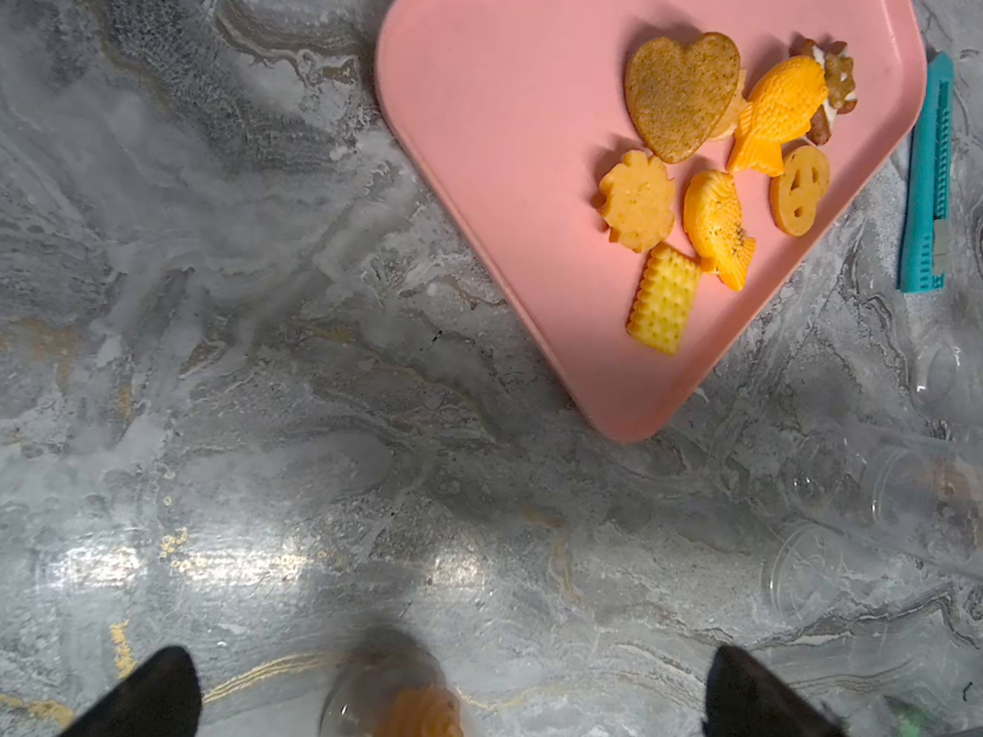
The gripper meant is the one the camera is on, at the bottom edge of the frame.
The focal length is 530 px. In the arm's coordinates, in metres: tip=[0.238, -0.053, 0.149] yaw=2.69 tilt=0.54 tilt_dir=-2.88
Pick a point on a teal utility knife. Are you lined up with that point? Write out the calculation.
Teal utility knife: at (923, 252)
Going straight down, the gripper lands at: (318, 473)
Error right in the picture ≈ 0.393 m
Error up in the picture ≈ 0.096 m
Picture right, in the arm's axes = (cos(yaw), sin(yaw)) = (cos(2.69), sin(2.69)) = (-0.900, 0.436)
Picture up, in the arm's axes = (-sin(yaw), cos(yaw)) = (-0.436, -0.900)
Move = error right · picture right + error up · picture up = 0.393 · (-0.900, 0.436) + 0.096 · (-0.436, -0.900) = (-0.396, 0.085) m
New position = tip + move = (0.238, -0.053) + (-0.396, 0.085) = (-0.158, 0.032) m
Length of the move = √((-0.396)² + 0.085²) = 0.405 m
Lined up (within 0.02 m)? 0.405 ≥ 0.02, so no
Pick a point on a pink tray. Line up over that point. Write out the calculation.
Pink tray: at (511, 35)
Going straight down, the gripper lands at: (318, 473)
Error right in the picture ≈ 0.088 m
Error up in the picture ≈ 0.172 m
Picture right, in the arm's axes = (cos(yaw), sin(yaw)) = (cos(2.69), sin(2.69)) = (-0.900, 0.436)
Picture up, in the arm's axes = (-sin(yaw), cos(yaw)) = (-0.436, -0.900)
Move = error right · picture right + error up · picture up = 0.088 · (-0.900, 0.436) + 0.172 · (-0.436, -0.900) = (-0.154, -0.116) m
New position = tip + move = (0.238, -0.053) + (-0.154, -0.116) = (0.084, -0.169) m
Length of the move = √((-0.154)² + (-0.116)²) = 0.193 m
Already lined up (within 0.02 m)? 0.193 ≥ 0.02, so no
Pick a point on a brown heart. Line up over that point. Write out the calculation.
Brown heart: at (681, 81)
Going straight down, the gripper lands at: (318, 473)
Error right in the picture ≈ 0.165 m
Error up in the picture ≈ 0.160 m
Picture right, in the arm's axes = (cos(yaw), sin(yaw)) = (cos(2.69), sin(2.69)) = (-0.900, 0.436)
Picture up, in the arm's axes = (-sin(yaw), cos(yaw)) = (-0.436, -0.900)
Move = error right · picture right + error up · picture up = 0.165 · (-0.900, 0.436) + 0.160 · (-0.436, -0.900) = (-0.218, -0.072) m
New position = tip + move = (0.238, -0.053) + (-0.218, -0.072) = (0.020, -0.125) m
Length of the move = √((-0.218)² + (-0.072)²) = 0.230 m
Already lined up (within 0.02 m)? 0.230 ≥ 0.02, so no
